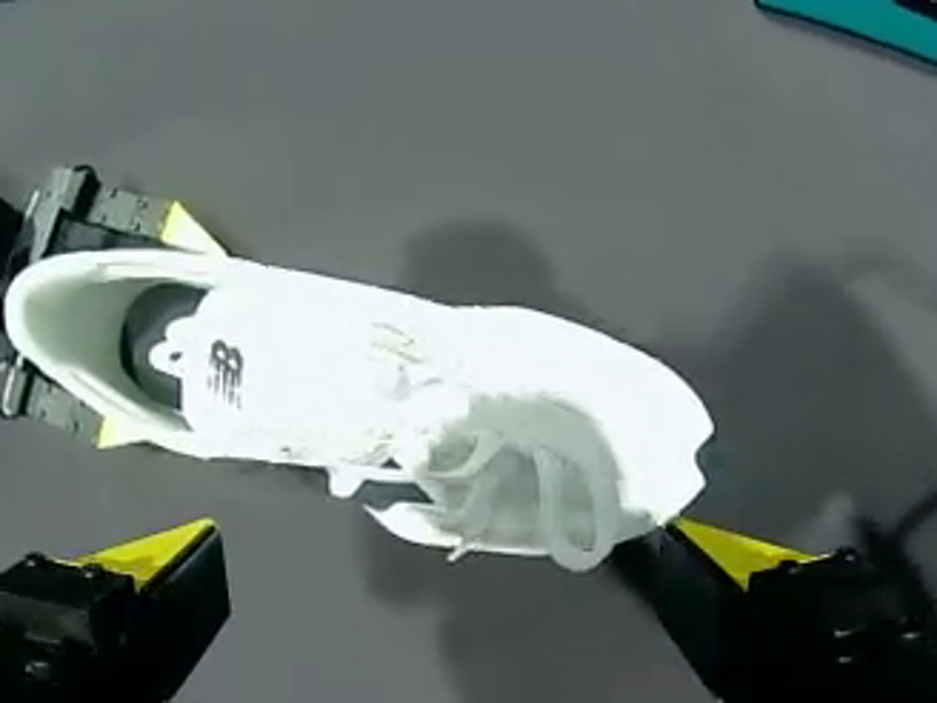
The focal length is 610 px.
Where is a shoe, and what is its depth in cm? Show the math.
Location: (547, 441)
Edges: (336, 491), (372, 286)
Span in pixels = sqrt((372 - 336)**2 + (491 - 286)**2) = 208 px
Physical span ~ 7.7 cm
Distance = focal length * physical span / span in pixels = 610 * 7.7 / 208 = 22.6 cm
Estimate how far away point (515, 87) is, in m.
0.31
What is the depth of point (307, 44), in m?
0.33
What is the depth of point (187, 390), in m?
0.20
